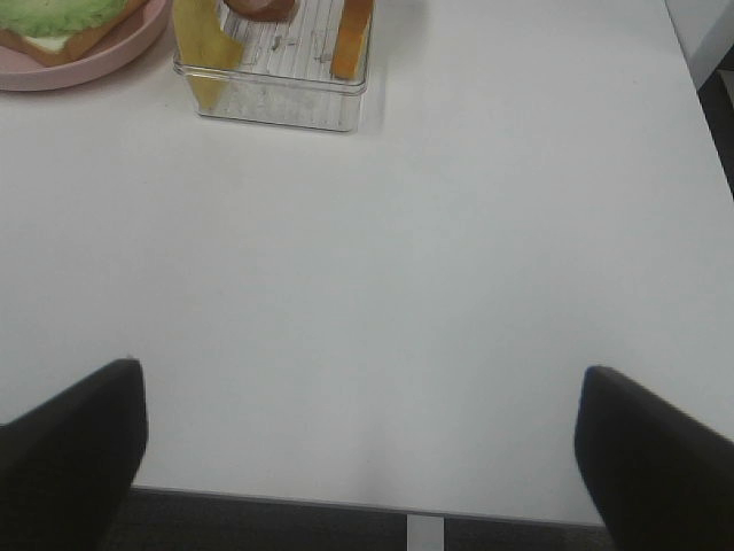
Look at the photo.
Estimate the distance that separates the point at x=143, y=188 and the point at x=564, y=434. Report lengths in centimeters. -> The distance is about 30.7 cm.
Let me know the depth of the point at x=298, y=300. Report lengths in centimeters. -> About 35.5 cm.
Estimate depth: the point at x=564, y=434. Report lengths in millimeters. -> The point at x=564, y=434 sits about 326 mm away.
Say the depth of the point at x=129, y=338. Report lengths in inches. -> Estimated at 13.2 in.
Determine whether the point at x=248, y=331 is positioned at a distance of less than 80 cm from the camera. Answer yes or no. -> Yes
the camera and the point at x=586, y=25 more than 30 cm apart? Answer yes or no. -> Yes
